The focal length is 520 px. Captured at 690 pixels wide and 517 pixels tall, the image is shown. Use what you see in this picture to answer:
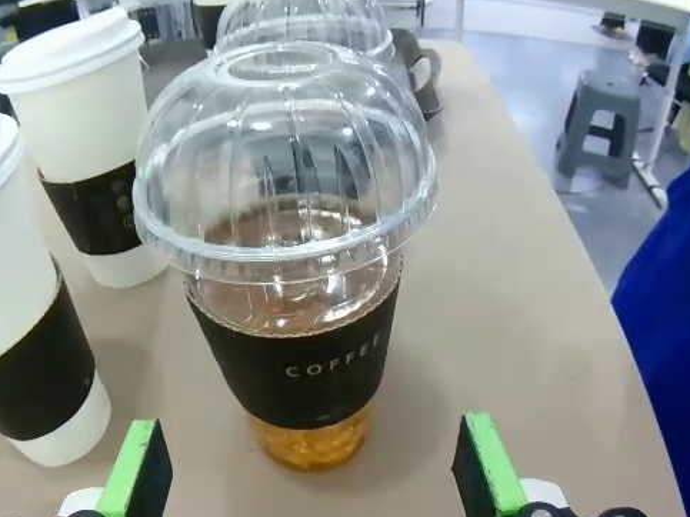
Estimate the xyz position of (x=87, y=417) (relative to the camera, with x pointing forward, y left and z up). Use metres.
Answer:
(0.224, 0.126, -0.077)

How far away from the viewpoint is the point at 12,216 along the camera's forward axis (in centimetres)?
15.8

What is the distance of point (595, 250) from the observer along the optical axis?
1.672 m

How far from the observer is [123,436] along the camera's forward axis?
9.45 inches

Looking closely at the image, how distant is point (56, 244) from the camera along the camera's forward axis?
0.368 meters

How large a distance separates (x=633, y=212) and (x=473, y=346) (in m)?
1.922

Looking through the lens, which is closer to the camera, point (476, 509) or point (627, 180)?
point (476, 509)

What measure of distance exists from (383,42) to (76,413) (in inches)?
9.14

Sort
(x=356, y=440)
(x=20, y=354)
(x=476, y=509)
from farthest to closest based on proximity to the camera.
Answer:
1. (x=356, y=440)
2. (x=20, y=354)
3. (x=476, y=509)

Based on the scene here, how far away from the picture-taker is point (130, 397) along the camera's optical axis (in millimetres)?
258

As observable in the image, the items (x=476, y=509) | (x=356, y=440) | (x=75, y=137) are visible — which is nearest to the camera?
(x=476, y=509)

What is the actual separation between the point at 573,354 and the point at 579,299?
49 millimetres

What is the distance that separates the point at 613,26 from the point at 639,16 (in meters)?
2.977

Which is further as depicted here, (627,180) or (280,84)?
(627,180)

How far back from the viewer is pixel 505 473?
0.104 m

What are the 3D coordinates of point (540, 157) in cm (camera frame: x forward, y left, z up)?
(216.7, -86.9, 45.1)

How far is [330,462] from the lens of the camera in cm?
22.3

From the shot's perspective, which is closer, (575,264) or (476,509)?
(476,509)

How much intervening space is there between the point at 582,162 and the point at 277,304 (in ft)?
7.188

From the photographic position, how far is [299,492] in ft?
0.718

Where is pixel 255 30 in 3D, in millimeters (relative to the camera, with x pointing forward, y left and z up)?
(220, 40, 105)

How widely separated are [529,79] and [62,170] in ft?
10.399

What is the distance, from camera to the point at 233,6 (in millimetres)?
223
